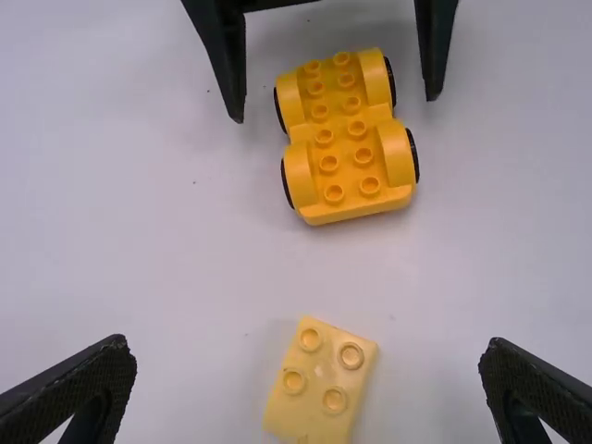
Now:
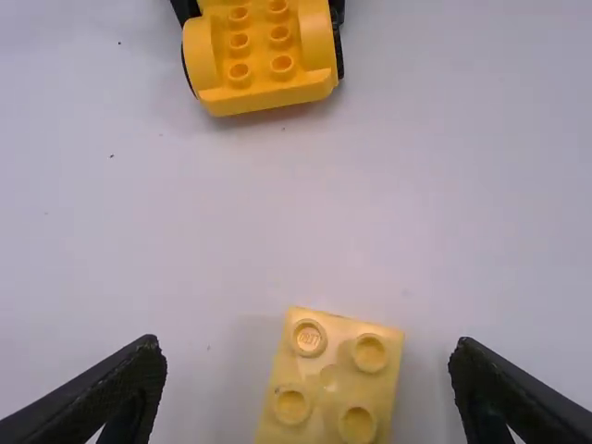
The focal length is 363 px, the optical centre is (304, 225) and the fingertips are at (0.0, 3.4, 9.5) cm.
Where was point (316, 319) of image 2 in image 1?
[318, 327]
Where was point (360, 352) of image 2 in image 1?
[343, 353]
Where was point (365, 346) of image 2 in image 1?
[347, 350]
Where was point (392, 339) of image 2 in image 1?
[367, 347]
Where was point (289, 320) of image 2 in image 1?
[300, 326]
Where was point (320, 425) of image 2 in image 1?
[309, 396]
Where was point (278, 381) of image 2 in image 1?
[287, 364]
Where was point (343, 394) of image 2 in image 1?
[328, 379]
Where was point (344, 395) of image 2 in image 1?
[328, 379]
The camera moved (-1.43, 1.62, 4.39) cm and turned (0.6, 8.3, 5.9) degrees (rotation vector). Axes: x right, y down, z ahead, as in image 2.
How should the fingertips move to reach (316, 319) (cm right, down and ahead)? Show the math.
Match in image 1: (318, 327)
Lens distortion: small
Corrected for the turn = (318, 327) rotated by (-0.6, -8.3, -5.9) degrees = (276, 332)
Disparity in x = 276 − 316 = -40 px
Pixels from centre = 276 − 304 = -28 px
Depth = (focal length × move right − pixels from centre × move ahead) / disparity = (363 × (-1.43) − (-28) × 4.39) / (-40) = (-519.09 − (-122.92)) / (-40) = -396.17 / (-40) = 9.9 cm
Right of the camera = (x − centre x) × depth / focal length = (316 − 304) × 9.9 / 363 = 0.3 cm
Down from the camera = (y − centre y) × depth / focal length = (319 − 225) × 9.9 / 363 = 2.6 cm
From the fingertips = (right, down, depth) − fingertips = (0.3, 2.6, 9.9) − (0.0, 3.4, 9.5) = (0.3, -0.8, 0.4) cm
Between the fingers? maybe
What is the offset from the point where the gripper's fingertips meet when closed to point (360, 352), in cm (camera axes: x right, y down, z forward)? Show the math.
Match in image 1: (343, 353)
Lens distortion: small
Corrected for the turn = (343, 353) rotated by (-0.6, -8.3, -5.9) degrees = (303, 354)
Disparity in x = 303 − 360 = -57 px
Pixels from centre = 303 − 304 = -1 px
Depth = (focal length × move right − pixels from centre × move ahead) / disparity = (363 × (-1.43) − (-1) × 4.39) / (-57) = (-519.09 − (-4.39)) / (-57) = -514.7 / (-57) = 9.0 cm
Right of the camera = (x − centre x) × depth / focal length = (360 − 304) × 9.0 / 363 = 1.4 cm
Down from the camera = (y − centre y) × depth / focal length = (352 − 225) × 9.0 / 363 = 3.1 cm
From the fingertips = (right, down, depth) − fingertips = (1.4, 3.1, 9.0) − (0.0, 3.4, 9.5) = (1.4, -0.3, -0.5) cm
Between the fingers? yes
